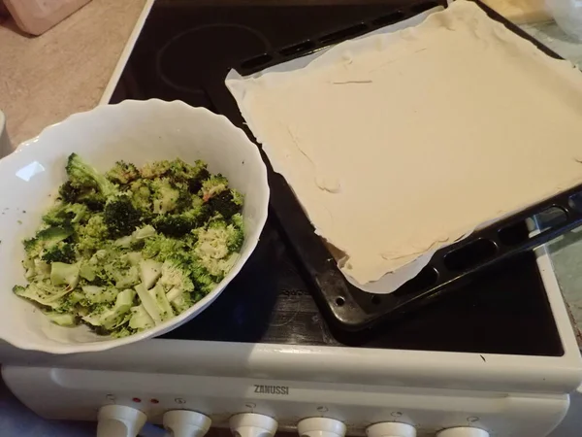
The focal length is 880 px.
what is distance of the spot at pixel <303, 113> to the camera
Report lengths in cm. 97.9cm
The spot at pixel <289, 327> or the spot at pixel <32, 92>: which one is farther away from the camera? the spot at pixel <32, 92>
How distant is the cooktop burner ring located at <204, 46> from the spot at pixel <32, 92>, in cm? 21.9cm
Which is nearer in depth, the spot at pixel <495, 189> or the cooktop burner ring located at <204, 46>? the spot at pixel <495, 189>
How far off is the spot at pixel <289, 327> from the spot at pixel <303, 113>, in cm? 26.3cm
